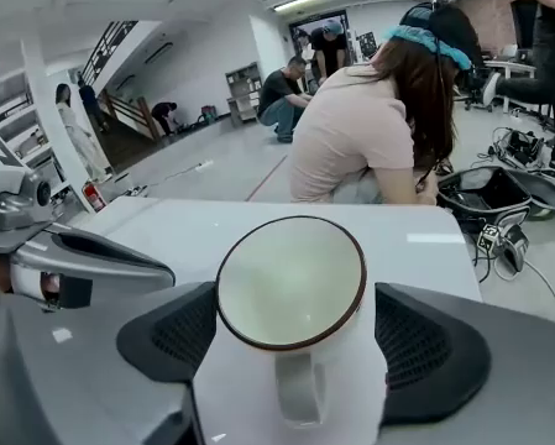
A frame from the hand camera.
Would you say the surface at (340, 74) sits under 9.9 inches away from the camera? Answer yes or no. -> No
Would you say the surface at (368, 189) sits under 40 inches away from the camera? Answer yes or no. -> Yes
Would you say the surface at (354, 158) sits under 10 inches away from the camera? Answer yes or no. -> No
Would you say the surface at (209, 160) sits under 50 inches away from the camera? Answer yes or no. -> No
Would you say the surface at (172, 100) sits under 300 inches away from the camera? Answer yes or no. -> Yes
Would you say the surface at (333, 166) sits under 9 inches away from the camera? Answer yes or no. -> No
